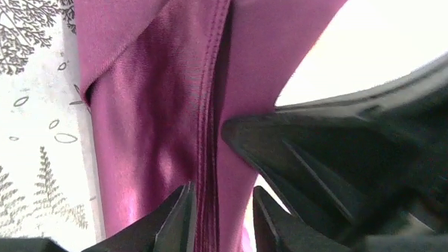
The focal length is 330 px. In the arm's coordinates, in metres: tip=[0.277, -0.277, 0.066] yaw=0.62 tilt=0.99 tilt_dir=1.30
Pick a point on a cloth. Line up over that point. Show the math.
Cloth: pixel (199, 31)
Spot straight below the gripper: (161, 166)
Offset right in the image ~ 0.021 m
Offset up in the image ~ 0.070 m
Image right, in the arm's axes = (cos(yaw), sin(yaw)) = (cos(0.62), sin(0.62)) = (0.814, 0.581)
Image up, in the arm's axes = (-sin(yaw), cos(yaw)) = (-0.581, 0.814)
Move = offset right * image right + offset up * image up = 0.021 * (0.814, 0.581) + 0.070 * (-0.581, 0.814) = (-0.024, 0.069) m
New position = tip + move = (0.277, -0.277) + (-0.024, 0.069) = (0.253, -0.208) m
Length of the move = sqrt((-0.024)**2 + 0.069**2) = 0.073 m
Lined up to begin with (within 0.02 m)? 0.073 >= 0.02, so no
